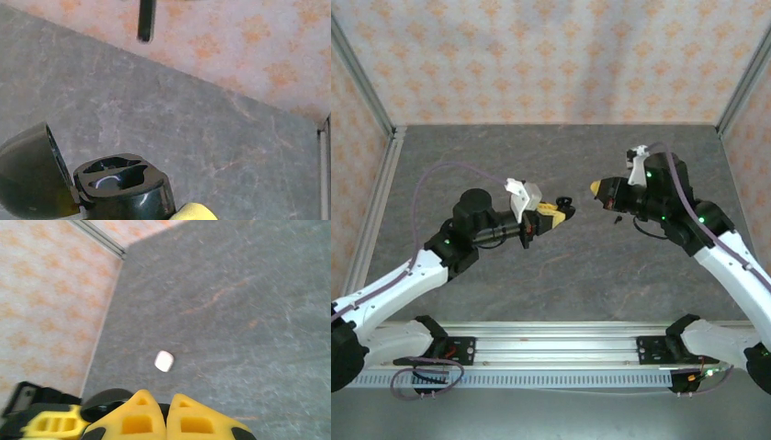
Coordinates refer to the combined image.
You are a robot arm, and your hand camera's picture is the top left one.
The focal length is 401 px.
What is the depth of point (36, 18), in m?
0.768
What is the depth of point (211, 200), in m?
0.475
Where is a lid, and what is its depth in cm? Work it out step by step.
Position in the image: (25, 172)
Edge pixels: (12, 138), (48, 219)
Span in pixels = √((48 − 12)² + (219 − 138)²) = 89 px
Real span ≈ 2.0 cm
Depth = focal length × real span / span in pixels = 401 × 2.0 / 89 = 9.0 cm
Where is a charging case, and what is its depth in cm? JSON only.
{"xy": [117, 181], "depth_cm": 9.8}
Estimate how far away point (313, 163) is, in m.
0.567
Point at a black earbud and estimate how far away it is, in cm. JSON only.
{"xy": [145, 13], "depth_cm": 14.8}
